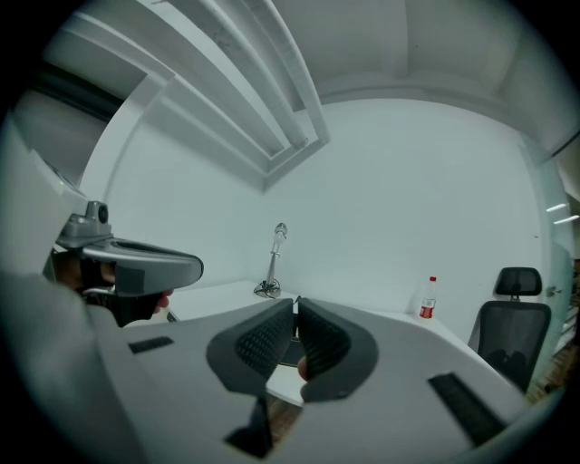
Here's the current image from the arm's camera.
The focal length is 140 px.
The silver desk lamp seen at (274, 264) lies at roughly 78.3 cm from the camera.
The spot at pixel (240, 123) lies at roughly 80.8 cm from the camera.
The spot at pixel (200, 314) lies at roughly 41.1 cm from the camera.
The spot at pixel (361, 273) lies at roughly 69.6 cm from the camera.
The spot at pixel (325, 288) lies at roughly 76.5 cm from the camera.
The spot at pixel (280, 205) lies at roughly 101.7 cm from the camera.
